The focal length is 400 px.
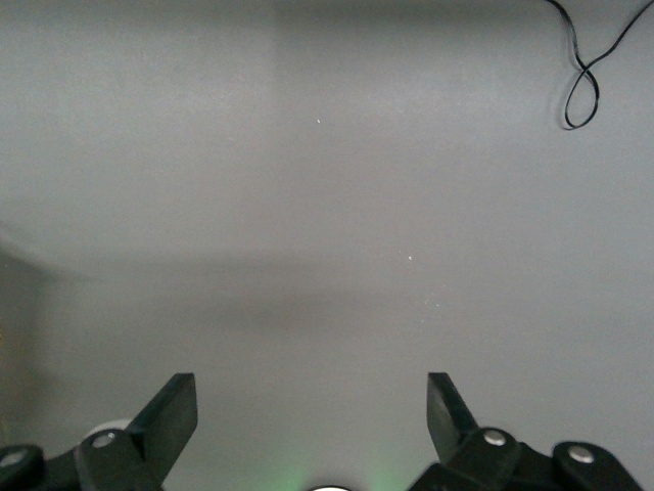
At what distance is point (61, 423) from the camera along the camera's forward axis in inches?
27.90

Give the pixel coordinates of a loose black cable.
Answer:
[582,73]

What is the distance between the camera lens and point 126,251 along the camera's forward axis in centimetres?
62.2

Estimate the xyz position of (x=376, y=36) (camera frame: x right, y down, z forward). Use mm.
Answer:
(62, -280, 522)

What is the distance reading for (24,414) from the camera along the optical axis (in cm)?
71.0

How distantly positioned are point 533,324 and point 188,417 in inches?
23.03

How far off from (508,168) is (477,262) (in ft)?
0.461

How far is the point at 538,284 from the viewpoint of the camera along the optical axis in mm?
585

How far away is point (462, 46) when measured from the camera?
1.697 ft

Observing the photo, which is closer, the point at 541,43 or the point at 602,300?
the point at 541,43

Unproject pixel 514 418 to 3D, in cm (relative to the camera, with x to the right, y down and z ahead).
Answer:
(30.1, 28.0, 63.9)

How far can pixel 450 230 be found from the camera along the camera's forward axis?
22.69 inches

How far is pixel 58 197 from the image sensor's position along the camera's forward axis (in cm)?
60.9

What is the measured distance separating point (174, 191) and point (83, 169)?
5.69 inches

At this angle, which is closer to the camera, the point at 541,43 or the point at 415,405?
the point at 541,43

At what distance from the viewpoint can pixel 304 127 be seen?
0.557 m

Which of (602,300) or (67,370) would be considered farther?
(67,370)

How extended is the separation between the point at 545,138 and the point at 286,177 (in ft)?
1.188
